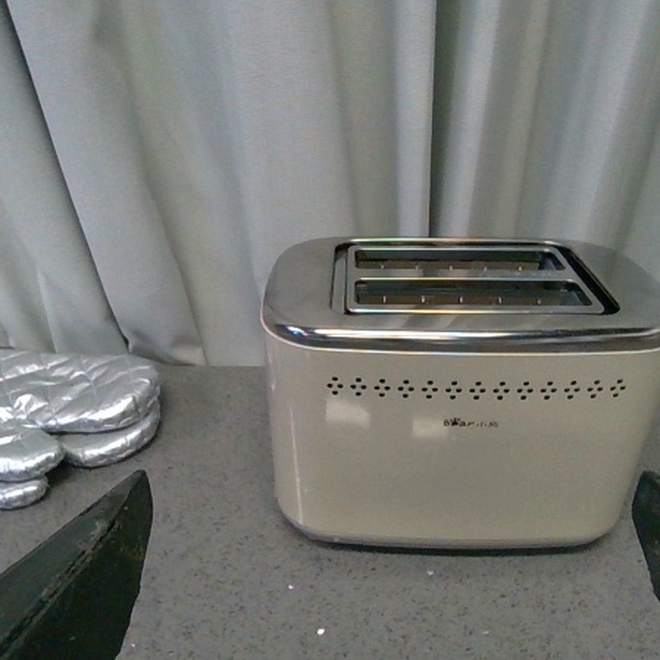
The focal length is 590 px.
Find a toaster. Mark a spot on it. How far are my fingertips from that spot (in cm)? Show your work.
Where the fingertips would meet: at (379, 486), depth ~ 10.0 cm
Toaster: at (468, 384), depth ~ 32.9 cm
Forward = object depth - fingertip depth = 32.9 - 10.0 = 22.9 cm
Right of the fingertips ~ 6.8 cm
Down from the fingertips ~ -0.6 cm
Total distance = sqrt(forward**2 + right**2 + down**2) = sqrt(22.9**2 + 6.8**2 + (-0.6)**2) = 23.9 cm
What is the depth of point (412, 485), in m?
0.372
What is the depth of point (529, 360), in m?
0.322
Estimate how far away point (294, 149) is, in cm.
50.5
